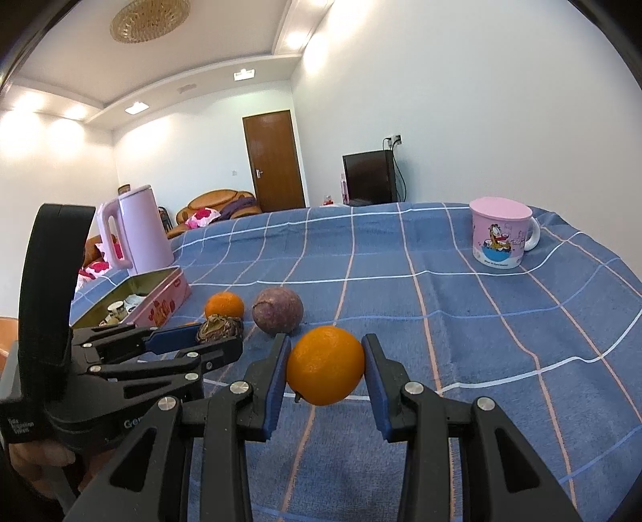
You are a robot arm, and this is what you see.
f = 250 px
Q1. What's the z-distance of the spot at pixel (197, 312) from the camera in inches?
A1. 11.7 in.

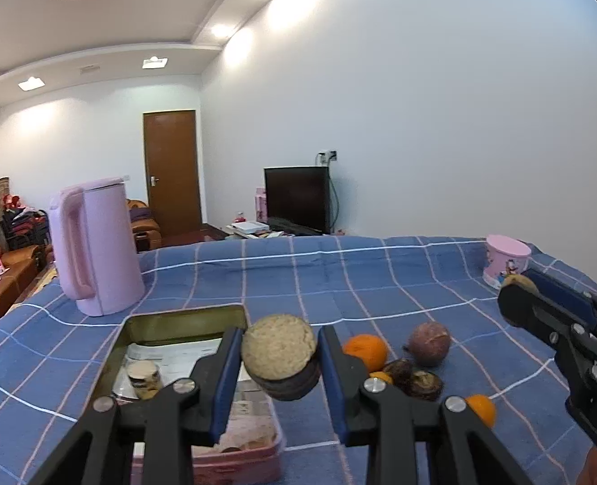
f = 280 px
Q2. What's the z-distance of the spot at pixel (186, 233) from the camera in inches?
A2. 163.5 in.

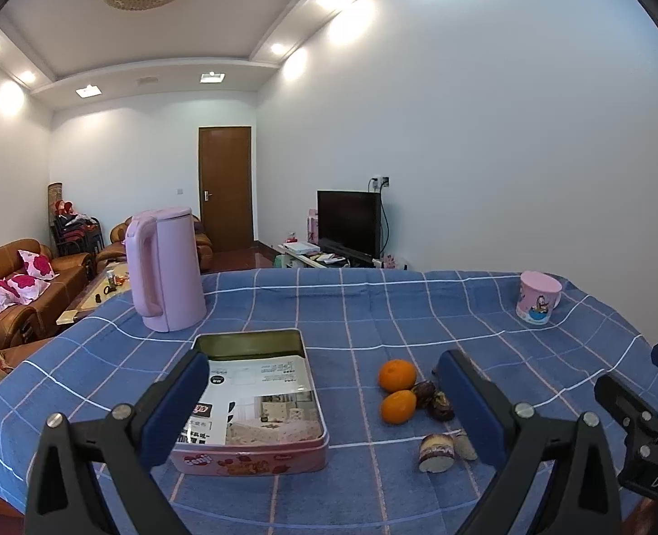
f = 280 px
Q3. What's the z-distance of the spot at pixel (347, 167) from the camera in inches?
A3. 84.6 in.

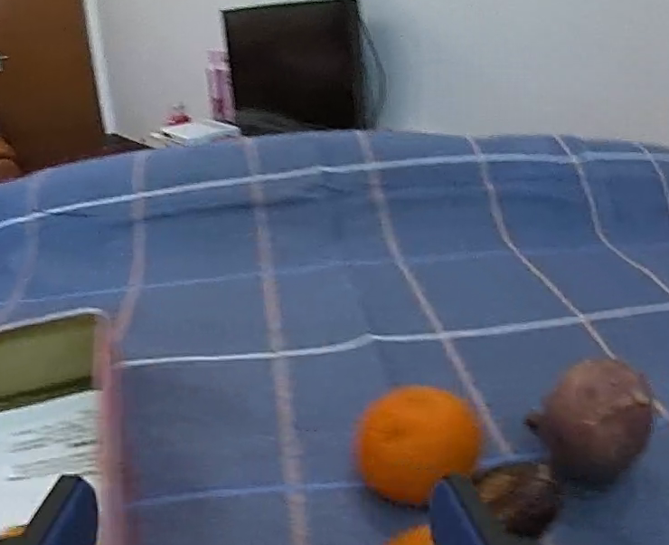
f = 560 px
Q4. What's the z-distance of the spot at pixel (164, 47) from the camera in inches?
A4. 112.6 in.

